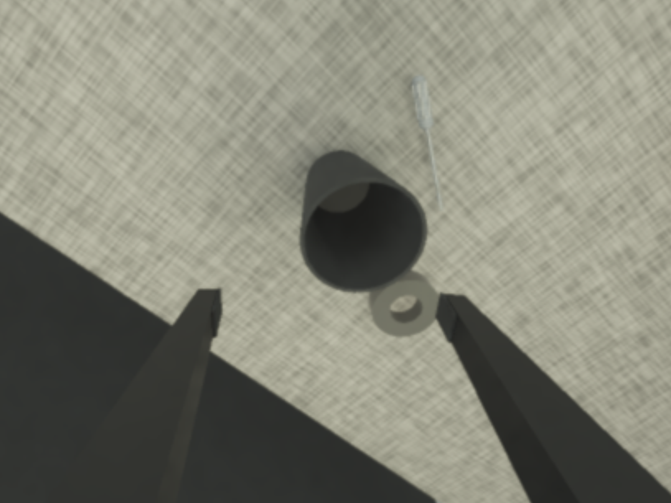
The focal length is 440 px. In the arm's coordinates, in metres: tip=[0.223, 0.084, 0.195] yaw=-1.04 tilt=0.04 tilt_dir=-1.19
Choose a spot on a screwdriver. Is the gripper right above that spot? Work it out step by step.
Screwdriver: at (426, 124)
Spot straight below the gripper: (310, 212)
Offset right in the image ≈ 0.102 m
Offset up in the image ≈ 0.036 m
Image right, in the arm's axes = (cos(yaw), sin(yaw)) = (cos(-1.04), sin(-1.04)) = (0.506, -0.862)
Image up, in the arm's axes = (-sin(yaw), cos(yaw)) = (0.862, 0.506)
Move = offset right × image right + offset up × image up = 0.102 × (0.506, -0.862) + 0.036 × (0.862, 0.506) = (0.083, -0.070) m
Target = tip + move = (0.223, 0.084) + (0.083, -0.070) = (0.306, 0.014) m
Length of the move = √(0.083² + (-0.070)²) = 0.109 m
Lined up (within 0.02 m)? 0.109 ≥ 0.02, so no
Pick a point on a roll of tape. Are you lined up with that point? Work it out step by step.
Roll of tape: at (408, 317)
Spot straight below the gripper: (310, 212)
Offset right in the image ≈ 0.115 m
Offset up in the image ≈ -0.156 m
Image right, in the arm's axes = (cos(yaw), sin(yaw)) = (cos(-1.04), sin(-1.04)) = (0.506, -0.862)
Image up, in the arm's axes = (-sin(yaw), cos(yaw)) = (0.862, 0.506)
Move = offset right × image right + offset up × image up = 0.115 × (0.506, -0.862) + (-0.156) × (0.862, 0.506) = (-0.076, -0.178) m
Target = tip + move = (0.223, 0.084) + (-0.076, -0.178) = (0.147, -0.094) m
Length of the move = √((-0.076)² + (-0.178)²) = 0.194 m
Lined up (within 0.02 m)? 0.194 ≥ 0.02, so no
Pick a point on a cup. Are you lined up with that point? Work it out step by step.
Cup: at (358, 225)
Spot straight below the gripper: (310, 212)
Offset right in the image ≈ 0.050 m
Offset up in the image ≈ -0.045 m
Image right, in the arm's axes = (cos(yaw), sin(yaw)) = (cos(-1.04), sin(-1.04)) = (0.506, -0.862)
Image up, in the arm's axes = (-sin(yaw), cos(yaw)) = (0.862, 0.506)
Move = offset right × image right + offset up × image up = 0.050 × (0.506, -0.862) + (-0.045) × (0.862, 0.506) = (-0.013, -0.066) m
Target = tip + move = (0.223, 0.084) + (-0.013, -0.066) = (0.210, 0.018) m
Length of the move = √((-0.013)² + (-0.066)²) = 0.067 m
Lined up (within 0.02 m)? 0.067 ≥ 0.02, so no
